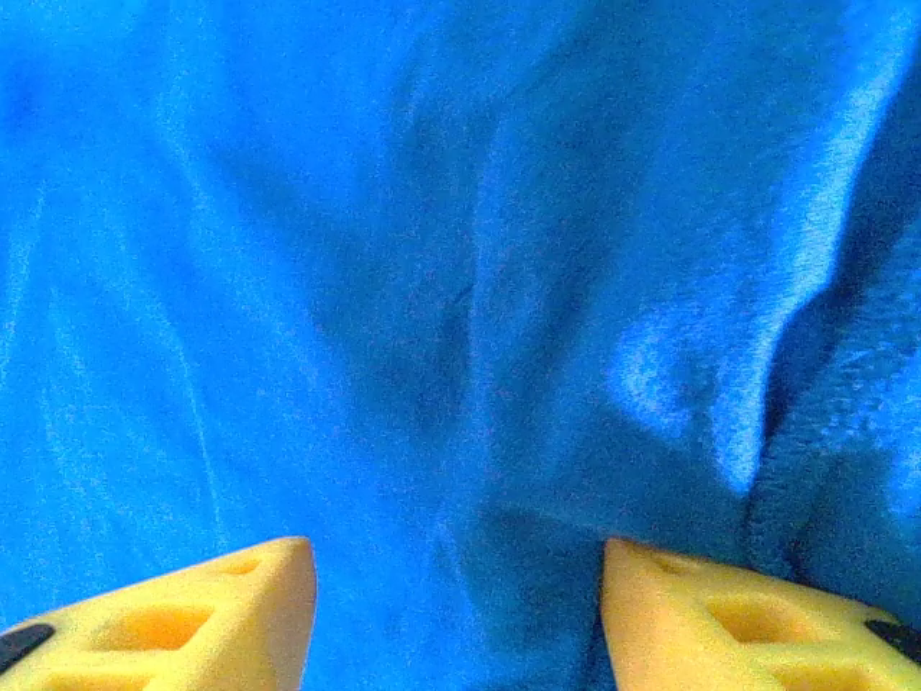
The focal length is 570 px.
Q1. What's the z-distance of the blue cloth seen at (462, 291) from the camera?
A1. 10.6 cm or so.

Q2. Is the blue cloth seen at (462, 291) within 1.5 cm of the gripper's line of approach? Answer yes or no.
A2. no

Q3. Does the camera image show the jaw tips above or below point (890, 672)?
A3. The jaw tips appear above point (890, 672) in the camera image.

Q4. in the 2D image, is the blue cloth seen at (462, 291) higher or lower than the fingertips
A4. The blue cloth seen at (462, 291) is higher in the 2D image.

